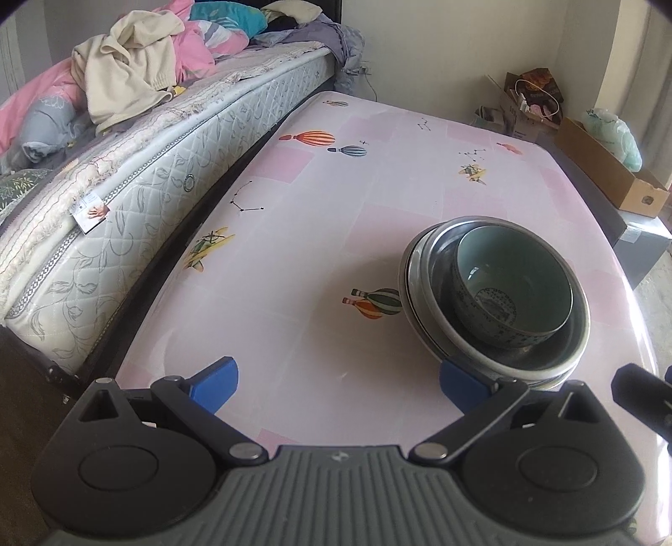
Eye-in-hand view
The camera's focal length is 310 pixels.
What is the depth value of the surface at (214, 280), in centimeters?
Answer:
Its depth is about 30.0 cm.
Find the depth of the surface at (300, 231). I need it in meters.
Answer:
Approximately 0.351 m.
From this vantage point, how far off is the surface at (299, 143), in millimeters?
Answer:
487 mm, roughly.
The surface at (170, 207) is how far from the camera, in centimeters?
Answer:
Close to 62.1 cm.
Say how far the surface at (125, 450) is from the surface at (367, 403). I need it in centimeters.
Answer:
20.1 cm
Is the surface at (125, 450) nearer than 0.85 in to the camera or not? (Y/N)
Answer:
N
